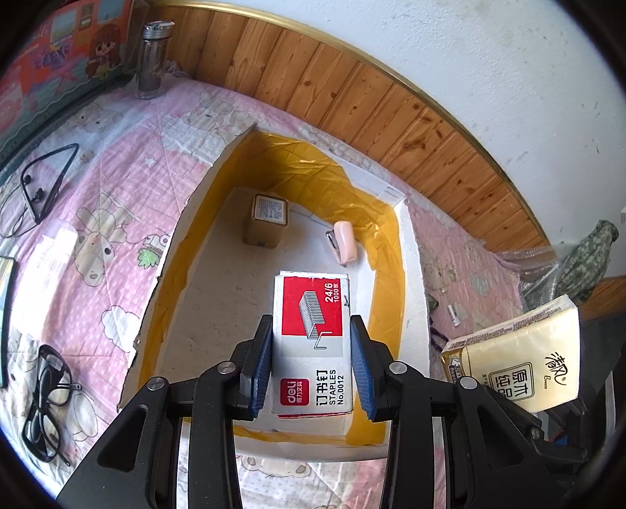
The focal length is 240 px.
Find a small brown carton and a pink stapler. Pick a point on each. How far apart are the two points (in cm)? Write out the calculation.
Small brown carton: pixel (266, 221), depth: about 27.8 cm
Pink stapler: pixel (344, 241), depth: about 34.6 cm
Offset in the image plane: about 10.4 cm
Depth offset = 34.6 - 27.8 = 6.8 cm
Total distance = sqrt(offset in the image plane^2 + depth offset^2) = sqrt(10.4^2 + 6.8^2) = 12.4 cm
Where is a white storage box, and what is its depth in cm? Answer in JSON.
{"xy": [411, 274], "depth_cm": 25.5}
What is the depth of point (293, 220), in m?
0.355
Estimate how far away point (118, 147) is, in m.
0.275
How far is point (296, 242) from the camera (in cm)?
33.9
